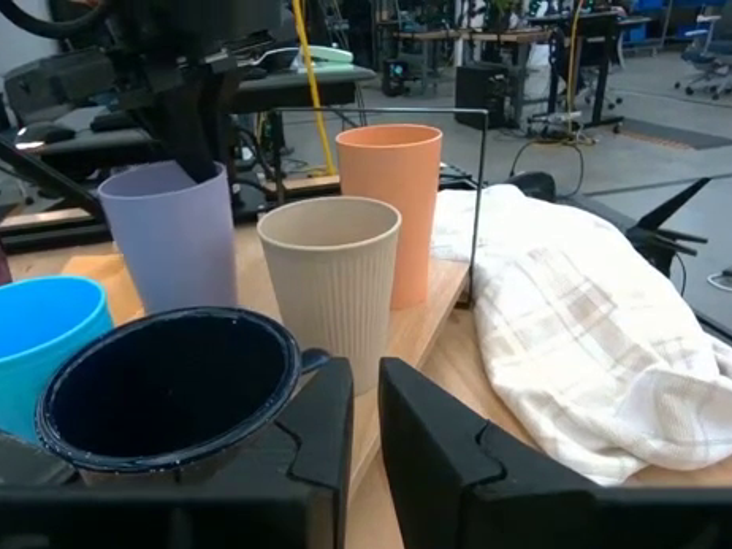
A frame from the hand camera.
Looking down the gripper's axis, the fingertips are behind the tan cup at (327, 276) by 0.157 m.
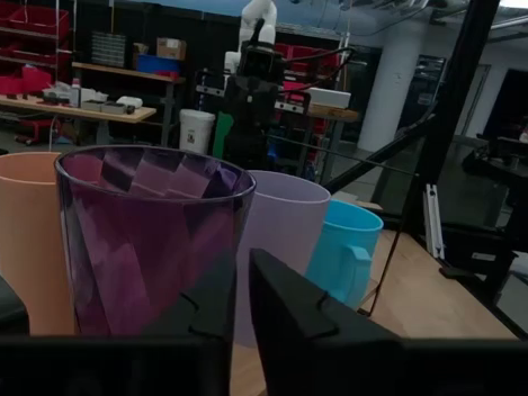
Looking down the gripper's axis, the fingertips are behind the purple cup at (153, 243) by 0.034 m.
